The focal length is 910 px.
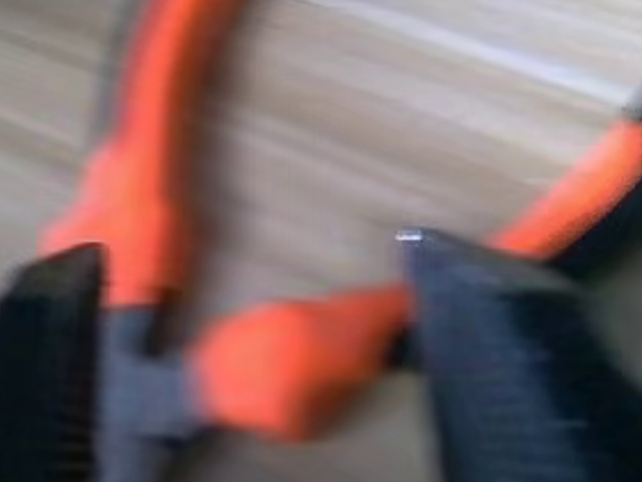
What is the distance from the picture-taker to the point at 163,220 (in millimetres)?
146

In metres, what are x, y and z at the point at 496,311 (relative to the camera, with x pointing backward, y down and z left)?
(-0.083, 0.006, -0.015)

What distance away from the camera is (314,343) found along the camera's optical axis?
0.416 feet

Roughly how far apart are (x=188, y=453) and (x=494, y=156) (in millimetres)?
68

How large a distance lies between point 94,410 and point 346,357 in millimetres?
48

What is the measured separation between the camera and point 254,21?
17.0 centimetres

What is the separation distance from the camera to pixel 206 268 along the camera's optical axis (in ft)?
0.505

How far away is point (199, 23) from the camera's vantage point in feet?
0.524

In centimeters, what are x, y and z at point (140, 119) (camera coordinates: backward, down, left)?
(-15.2, -2.1, 3.1)

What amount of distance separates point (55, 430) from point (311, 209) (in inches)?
3.50

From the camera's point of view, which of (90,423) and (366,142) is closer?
(90,423)

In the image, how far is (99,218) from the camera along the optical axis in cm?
14.7

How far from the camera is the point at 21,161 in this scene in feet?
0.561

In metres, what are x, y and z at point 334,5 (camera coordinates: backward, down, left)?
(-0.168, -0.044, -0.002)

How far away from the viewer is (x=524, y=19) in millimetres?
160

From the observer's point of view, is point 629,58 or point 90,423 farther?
point 629,58

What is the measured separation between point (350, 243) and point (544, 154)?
3.4cm

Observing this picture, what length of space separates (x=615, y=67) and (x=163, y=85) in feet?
0.243

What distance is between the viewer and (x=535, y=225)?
0.448 feet

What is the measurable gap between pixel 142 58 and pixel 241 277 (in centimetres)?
4.2
